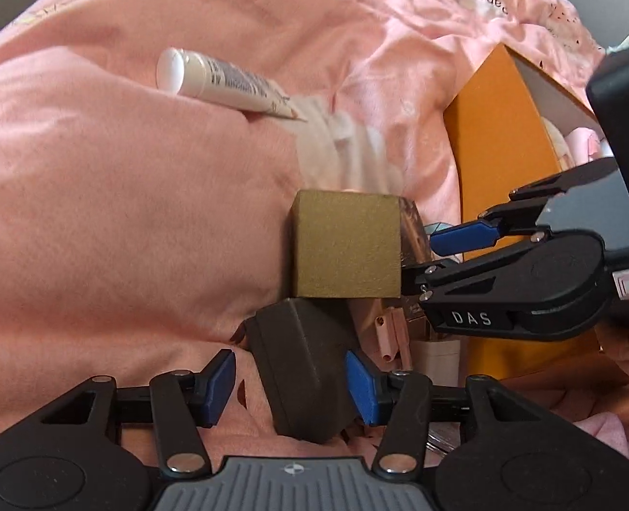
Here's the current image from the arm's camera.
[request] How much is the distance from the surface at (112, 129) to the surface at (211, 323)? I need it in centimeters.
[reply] 10.1
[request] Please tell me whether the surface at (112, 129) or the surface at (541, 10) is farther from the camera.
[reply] surface at (541, 10)
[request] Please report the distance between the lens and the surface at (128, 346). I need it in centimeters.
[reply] 11.9
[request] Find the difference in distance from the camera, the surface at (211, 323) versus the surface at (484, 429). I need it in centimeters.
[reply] 10.2
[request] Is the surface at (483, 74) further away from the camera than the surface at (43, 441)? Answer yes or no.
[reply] yes
